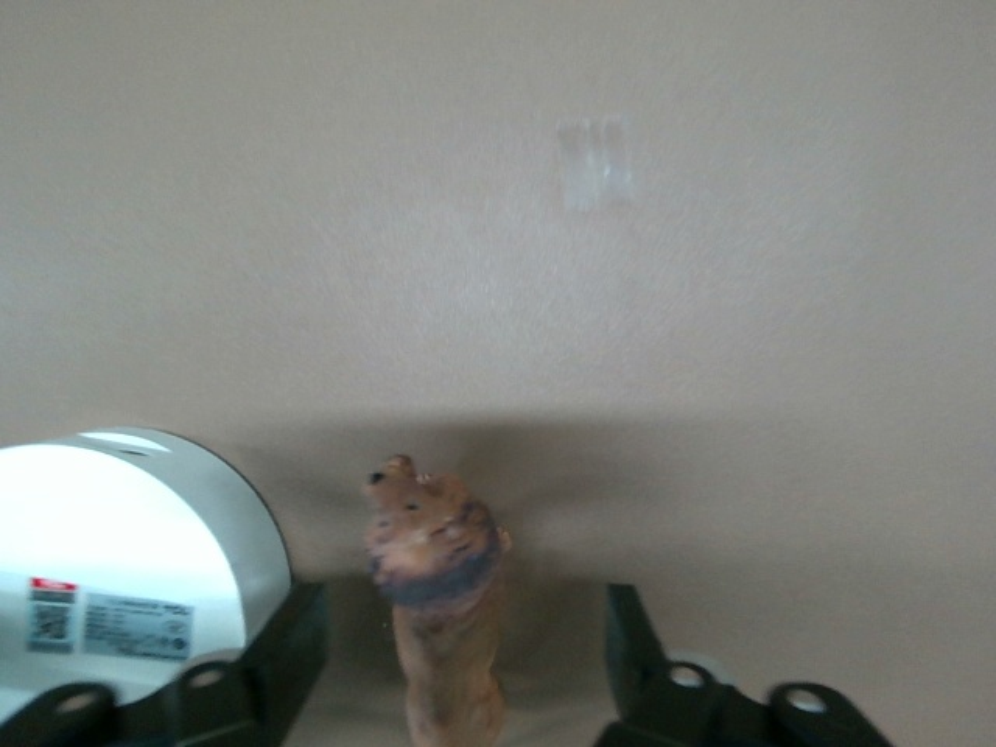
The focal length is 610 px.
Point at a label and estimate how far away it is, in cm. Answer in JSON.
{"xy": [126, 626], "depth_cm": 18.9}
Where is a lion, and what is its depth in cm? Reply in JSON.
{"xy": [438, 545], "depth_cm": 14.1}
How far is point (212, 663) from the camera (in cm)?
11.2
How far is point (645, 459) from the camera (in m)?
0.210
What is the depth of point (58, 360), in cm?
21.1
